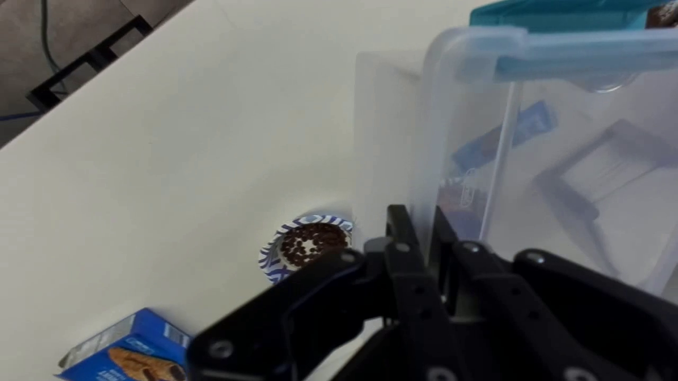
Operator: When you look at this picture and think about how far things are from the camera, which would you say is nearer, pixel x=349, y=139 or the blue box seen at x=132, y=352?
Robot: Pixel x=349, y=139.
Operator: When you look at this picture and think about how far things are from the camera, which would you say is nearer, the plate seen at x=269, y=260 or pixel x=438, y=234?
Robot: Pixel x=438, y=234.
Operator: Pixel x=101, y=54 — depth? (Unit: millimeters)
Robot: 564 millimeters.
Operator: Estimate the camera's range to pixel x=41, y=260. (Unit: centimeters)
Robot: 49.6 centimeters.
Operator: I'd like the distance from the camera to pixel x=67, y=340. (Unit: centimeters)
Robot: 58.1 centimeters.
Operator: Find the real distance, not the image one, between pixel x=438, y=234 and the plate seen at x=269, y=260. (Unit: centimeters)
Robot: 41.4 centimeters.
